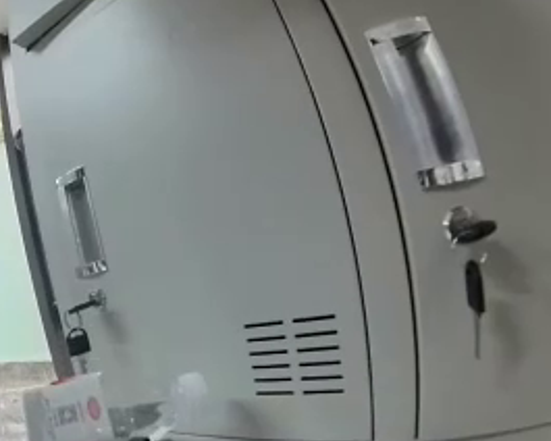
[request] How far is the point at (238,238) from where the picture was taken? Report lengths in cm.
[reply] 23.4 cm
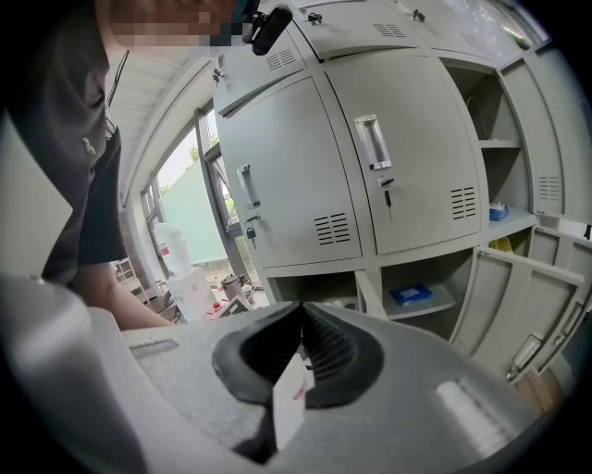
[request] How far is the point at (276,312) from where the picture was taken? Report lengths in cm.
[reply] 8.5 cm
